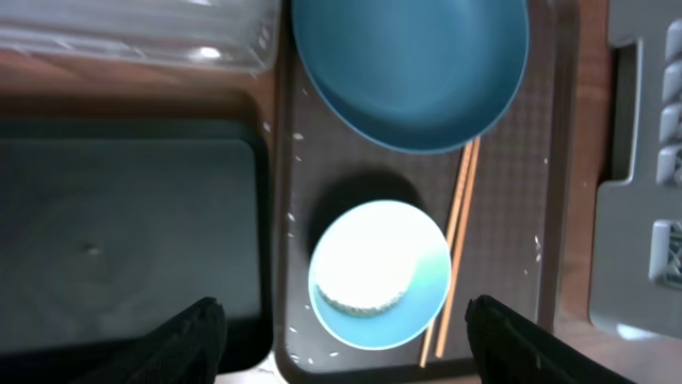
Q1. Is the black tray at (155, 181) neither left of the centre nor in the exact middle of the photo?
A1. no

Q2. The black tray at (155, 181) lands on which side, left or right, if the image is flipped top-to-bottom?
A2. left

